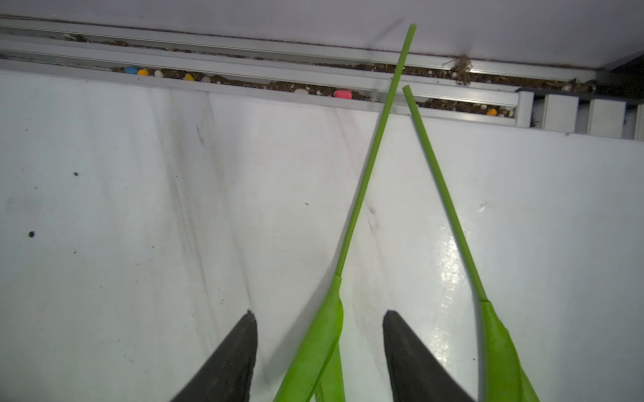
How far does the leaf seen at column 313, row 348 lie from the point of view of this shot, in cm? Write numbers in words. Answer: Fifteen centimetres
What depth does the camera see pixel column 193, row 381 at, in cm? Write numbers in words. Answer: Six centimetres
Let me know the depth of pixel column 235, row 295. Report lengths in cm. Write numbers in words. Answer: Seventeen centimetres
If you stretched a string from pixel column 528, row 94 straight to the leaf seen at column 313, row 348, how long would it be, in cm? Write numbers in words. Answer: Twenty-three centimetres
